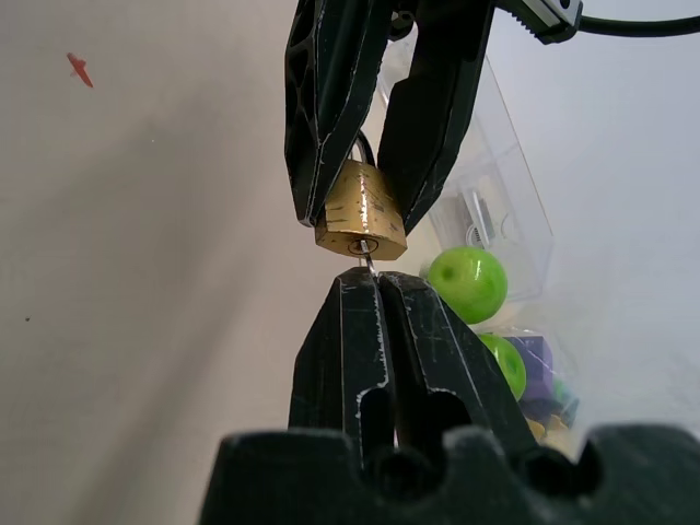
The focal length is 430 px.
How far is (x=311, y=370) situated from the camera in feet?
0.218

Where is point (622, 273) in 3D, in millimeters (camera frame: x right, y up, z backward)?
(346, -15, -529)

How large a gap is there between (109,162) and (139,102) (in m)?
0.040

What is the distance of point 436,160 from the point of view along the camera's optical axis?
0.125m

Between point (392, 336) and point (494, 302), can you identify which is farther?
point (494, 302)

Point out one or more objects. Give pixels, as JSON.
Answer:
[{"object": "thin silvery key", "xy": [369, 264]}]

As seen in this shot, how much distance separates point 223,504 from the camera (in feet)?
0.144

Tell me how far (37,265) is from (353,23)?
0.134 m

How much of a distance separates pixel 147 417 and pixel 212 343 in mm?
44

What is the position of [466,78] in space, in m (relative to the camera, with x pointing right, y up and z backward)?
(0.035, 0.053, -0.124)

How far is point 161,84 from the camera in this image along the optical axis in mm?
218

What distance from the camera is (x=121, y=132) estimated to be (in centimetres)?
19.2

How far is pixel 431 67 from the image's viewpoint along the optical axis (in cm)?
12.9

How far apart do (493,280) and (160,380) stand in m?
0.290

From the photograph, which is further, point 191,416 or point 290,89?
point 191,416

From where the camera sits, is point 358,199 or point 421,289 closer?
point 421,289

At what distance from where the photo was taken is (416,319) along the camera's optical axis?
0.071 meters

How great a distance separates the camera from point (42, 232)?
0.154m
